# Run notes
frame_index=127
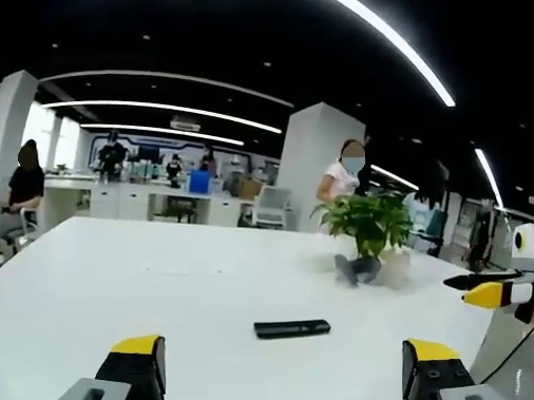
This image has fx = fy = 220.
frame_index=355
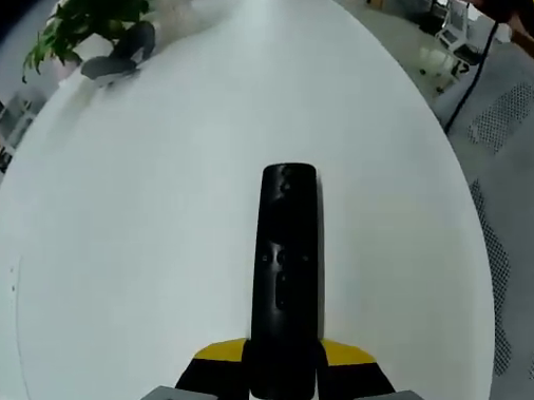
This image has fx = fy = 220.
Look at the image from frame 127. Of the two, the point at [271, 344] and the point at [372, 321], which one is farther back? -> The point at [372, 321]
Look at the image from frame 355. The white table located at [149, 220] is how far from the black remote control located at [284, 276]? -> Around 123 mm
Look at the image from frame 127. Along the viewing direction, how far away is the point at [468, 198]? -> Around 3191 mm
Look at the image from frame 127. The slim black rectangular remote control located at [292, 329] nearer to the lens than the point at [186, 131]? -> Yes
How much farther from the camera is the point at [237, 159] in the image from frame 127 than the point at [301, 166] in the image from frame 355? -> 4700 mm
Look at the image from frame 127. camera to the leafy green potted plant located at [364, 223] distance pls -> Around 714 mm
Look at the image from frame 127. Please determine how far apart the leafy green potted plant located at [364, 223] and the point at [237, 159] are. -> Around 4354 mm
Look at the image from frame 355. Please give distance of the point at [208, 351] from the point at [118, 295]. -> Around 114 mm
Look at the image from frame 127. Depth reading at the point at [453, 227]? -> Around 3377 mm
